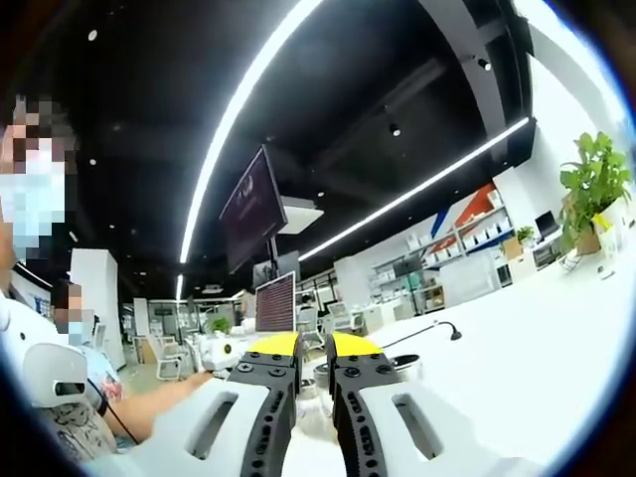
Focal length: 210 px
What distance is the monitor located at <253, 209> from the camera at in meters?
=> 0.85 metres
From the camera, how far is pixel <445, 348> in meters?
=> 0.43 metres
If you measured straight from the monitor located at <253, 209> to pixel <445, 348> with a ruler, what would you get in meters?
=> 0.86 metres
the camera and pixel <185, 304> more than 10 metres apart? Reply YES or NO.
=> NO
Judging from the image, how far is pixel <229, 344> from pixel <368, 144> in meters?
=> 3.28 metres
Depth ordering question: pixel <229, 344> in front of pixel <198, 299> relative to the camera? Reply YES or NO.
=> YES
